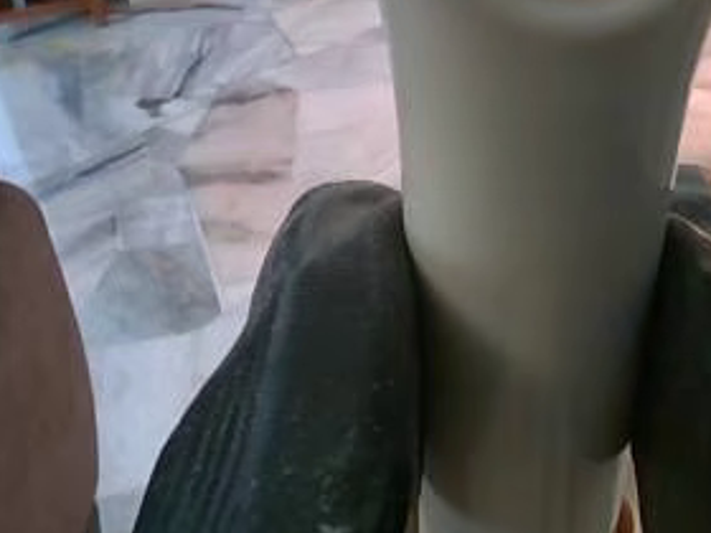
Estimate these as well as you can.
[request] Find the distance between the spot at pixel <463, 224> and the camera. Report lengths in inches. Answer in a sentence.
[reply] The range from the camera to the spot at pixel <463, 224> is 3.0 in.
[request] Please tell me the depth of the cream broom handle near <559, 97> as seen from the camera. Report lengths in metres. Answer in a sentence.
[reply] Measured from the camera, the cream broom handle near <559, 97> is 0.065 m away.
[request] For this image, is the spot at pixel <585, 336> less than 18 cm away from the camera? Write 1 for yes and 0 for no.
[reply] 1
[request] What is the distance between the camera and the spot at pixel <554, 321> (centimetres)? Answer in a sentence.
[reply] The camera sees the spot at pixel <554, 321> at a depth of 7.9 cm.
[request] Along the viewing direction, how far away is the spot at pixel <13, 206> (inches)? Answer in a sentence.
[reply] The spot at pixel <13, 206> appears at a camera distance of 38.2 in.
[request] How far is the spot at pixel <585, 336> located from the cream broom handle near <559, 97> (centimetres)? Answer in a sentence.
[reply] Taking depth into account, the spot at pixel <585, 336> and the cream broom handle near <559, 97> are 2.3 cm apart.
